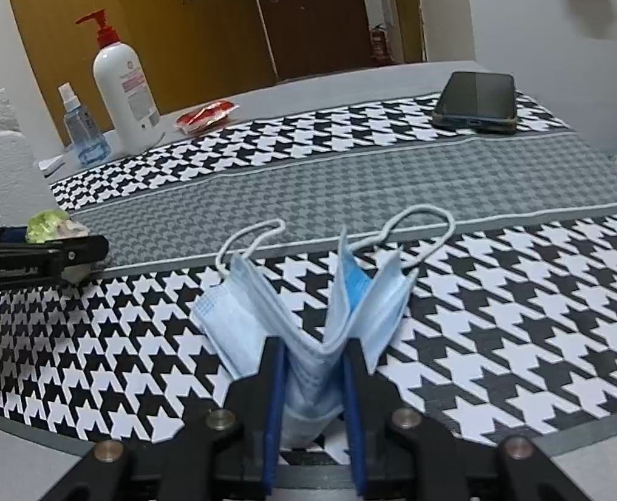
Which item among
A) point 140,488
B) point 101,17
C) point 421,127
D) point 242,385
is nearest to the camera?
point 140,488

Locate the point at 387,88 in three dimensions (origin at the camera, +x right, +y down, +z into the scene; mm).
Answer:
(95, -196, 413)

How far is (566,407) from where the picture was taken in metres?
0.104

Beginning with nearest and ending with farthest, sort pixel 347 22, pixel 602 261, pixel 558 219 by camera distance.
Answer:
pixel 602 261, pixel 558 219, pixel 347 22

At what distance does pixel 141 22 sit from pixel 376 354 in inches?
66.90

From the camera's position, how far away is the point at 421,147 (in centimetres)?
27.6

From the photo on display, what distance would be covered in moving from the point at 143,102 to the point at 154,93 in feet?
3.933

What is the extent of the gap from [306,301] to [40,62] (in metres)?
1.870

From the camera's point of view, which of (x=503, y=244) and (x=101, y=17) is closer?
(x=503, y=244)

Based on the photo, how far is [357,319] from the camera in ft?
0.438

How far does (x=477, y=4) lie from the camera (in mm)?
952

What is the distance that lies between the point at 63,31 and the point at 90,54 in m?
0.194

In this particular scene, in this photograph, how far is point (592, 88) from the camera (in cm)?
104.2

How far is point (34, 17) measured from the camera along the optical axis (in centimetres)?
108.2

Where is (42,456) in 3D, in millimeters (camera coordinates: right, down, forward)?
(-133, 102, 128)

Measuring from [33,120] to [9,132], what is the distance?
59.44 inches

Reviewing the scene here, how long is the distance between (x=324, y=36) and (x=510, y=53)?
2.797 metres

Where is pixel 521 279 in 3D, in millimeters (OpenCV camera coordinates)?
(101, 14, 156)

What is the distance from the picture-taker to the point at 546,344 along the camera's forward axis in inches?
5.01

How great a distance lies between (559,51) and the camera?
0.987 metres

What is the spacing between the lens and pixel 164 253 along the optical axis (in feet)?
0.785

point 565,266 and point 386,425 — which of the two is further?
point 565,266

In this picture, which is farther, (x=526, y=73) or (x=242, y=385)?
(x=526, y=73)
